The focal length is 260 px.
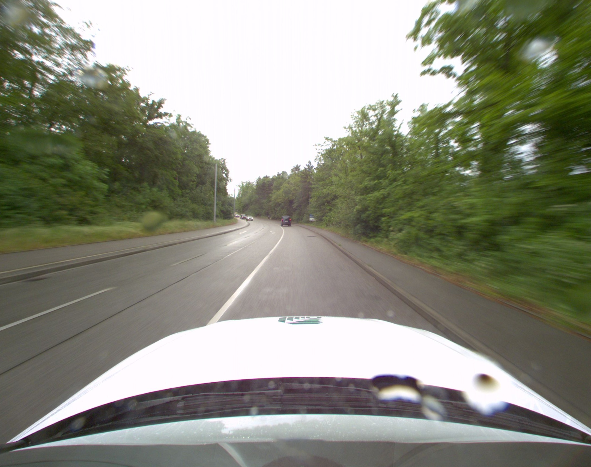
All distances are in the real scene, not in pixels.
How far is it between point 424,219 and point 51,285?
11383 mm

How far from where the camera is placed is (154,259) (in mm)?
10170

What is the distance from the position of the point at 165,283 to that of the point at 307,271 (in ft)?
11.7

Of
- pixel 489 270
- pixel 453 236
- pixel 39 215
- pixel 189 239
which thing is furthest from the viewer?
pixel 189 239

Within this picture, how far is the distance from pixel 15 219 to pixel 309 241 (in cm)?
1420

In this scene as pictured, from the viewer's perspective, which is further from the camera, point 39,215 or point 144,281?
point 39,215

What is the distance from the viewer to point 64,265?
8085mm

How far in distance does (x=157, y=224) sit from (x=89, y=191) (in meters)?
4.54

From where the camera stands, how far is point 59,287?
6.03 m

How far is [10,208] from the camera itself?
35.8 feet

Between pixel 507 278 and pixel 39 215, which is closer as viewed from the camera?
pixel 507 278

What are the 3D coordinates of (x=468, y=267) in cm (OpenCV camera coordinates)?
(364, 69, 563)

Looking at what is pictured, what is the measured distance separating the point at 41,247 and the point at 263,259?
901 cm

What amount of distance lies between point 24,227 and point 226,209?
44485 millimetres

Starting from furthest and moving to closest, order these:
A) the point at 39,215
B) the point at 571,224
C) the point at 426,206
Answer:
1. the point at 39,215
2. the point at 426,206
3. the point at 571,224

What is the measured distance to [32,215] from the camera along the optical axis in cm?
1222

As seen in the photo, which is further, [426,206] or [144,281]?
[426,206]

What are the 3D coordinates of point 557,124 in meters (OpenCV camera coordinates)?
(5.80, -2.39, 5.71)

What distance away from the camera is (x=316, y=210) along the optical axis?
148 feet

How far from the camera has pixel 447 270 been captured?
6524 mm

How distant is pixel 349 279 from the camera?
649cm

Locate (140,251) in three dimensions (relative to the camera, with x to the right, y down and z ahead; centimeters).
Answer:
(-685, 77, 1179)

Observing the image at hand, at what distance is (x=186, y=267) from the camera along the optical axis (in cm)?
844
